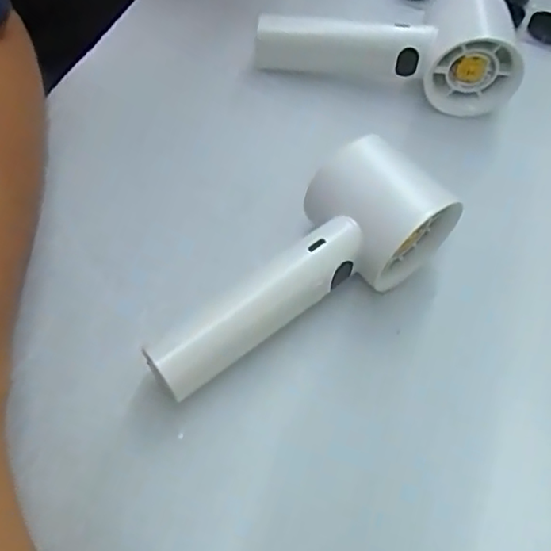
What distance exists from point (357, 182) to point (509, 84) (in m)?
0.154

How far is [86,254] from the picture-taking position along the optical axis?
28.8 cm

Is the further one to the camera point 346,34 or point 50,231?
point 346,34

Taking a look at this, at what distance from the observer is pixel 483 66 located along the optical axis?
0.347 m

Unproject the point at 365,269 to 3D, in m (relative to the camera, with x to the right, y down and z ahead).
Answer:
(0.043, -0.003, 0.277)

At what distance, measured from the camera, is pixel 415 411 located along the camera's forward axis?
0.311 m

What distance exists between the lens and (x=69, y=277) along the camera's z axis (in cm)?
28.0

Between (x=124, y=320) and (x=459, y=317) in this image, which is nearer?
(x=124, y=320)

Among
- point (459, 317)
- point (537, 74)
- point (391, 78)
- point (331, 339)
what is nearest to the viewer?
point (331, 339)

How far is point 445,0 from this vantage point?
14.61 inches

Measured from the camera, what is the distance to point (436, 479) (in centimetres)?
31.7

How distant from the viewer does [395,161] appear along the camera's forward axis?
26.7cm

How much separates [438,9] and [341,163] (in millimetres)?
176

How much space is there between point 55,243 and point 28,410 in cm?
8.2

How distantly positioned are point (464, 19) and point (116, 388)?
0.313 metres

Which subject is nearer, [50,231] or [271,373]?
[271,373]

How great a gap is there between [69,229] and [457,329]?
218 mm

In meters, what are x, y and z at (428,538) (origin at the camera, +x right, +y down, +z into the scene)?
(0.080, 0.138, 0.303)

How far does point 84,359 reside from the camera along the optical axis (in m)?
0.262

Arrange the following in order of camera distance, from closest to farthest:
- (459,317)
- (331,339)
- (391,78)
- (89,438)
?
(89,438)
(331,339)
(459,317)
(391,78)

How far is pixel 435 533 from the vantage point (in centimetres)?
30.9

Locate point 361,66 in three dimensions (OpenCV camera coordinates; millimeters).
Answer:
(54, -132, 366)

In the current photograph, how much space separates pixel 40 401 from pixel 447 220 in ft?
0.662
